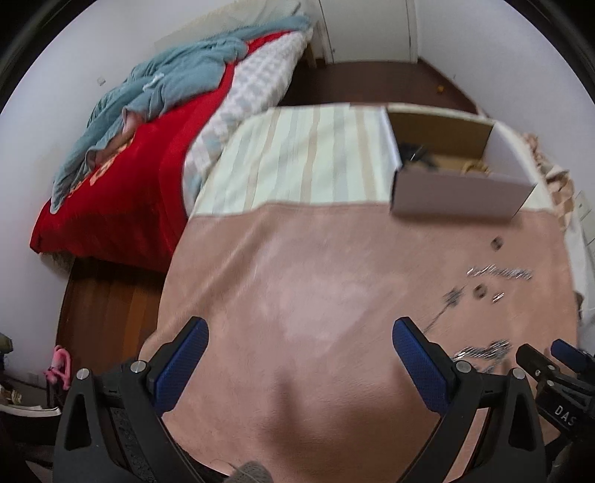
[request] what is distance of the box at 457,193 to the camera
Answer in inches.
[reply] 7.4 in
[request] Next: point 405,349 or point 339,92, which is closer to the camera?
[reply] point 405,349
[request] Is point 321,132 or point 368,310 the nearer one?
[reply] point 368,310
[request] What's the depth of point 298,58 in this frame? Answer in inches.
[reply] 33.7 in
